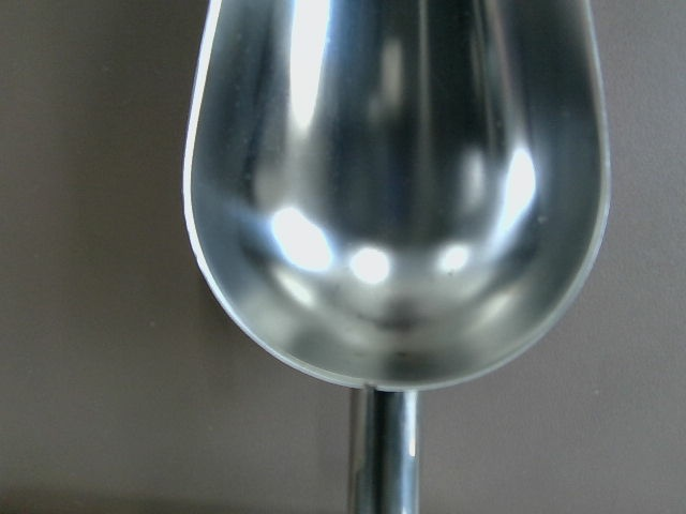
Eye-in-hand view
closer: pixel (49, 50) or pixel (191, 479) ... pixel (49, 50)
est. distance pixel (49, 50) to pixel (542, 374) ... 19.1cm
depth gap pixel (330, 394) vs pixel (456, 96) ... 4.1cm
foreground pick, pixel (313, 45) vs pixel (542, 374) ... pixel (313, 45)
distance pixel (330, 394) to pixel (191, 479) ... 6.2cm
measured distance pixel (313, 45) to pixel (221, 222) ... 5.2cm
